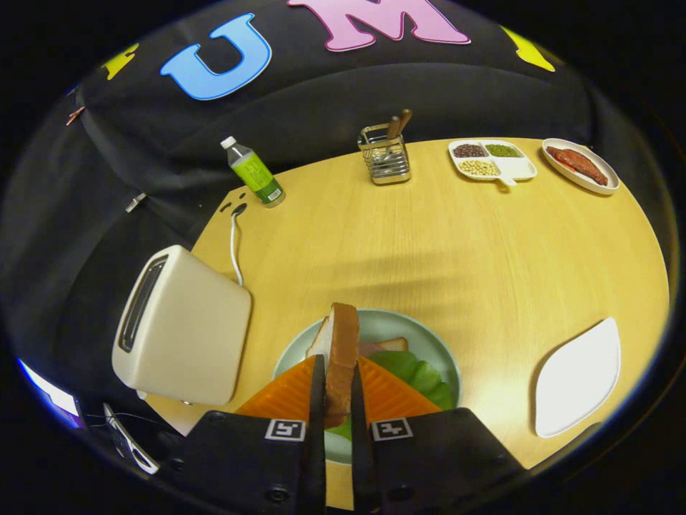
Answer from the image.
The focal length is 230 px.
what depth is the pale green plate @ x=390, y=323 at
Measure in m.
0.229 meters.

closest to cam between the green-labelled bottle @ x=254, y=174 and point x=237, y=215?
The green-labelled bottle @ x=254, y=174.

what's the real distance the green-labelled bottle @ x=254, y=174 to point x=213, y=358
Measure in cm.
41.4 centimeters.

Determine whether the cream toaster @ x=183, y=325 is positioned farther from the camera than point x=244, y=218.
No.

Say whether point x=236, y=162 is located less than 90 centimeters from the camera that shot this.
Yes.

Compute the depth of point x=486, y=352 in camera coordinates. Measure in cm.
18.7 centimeters.

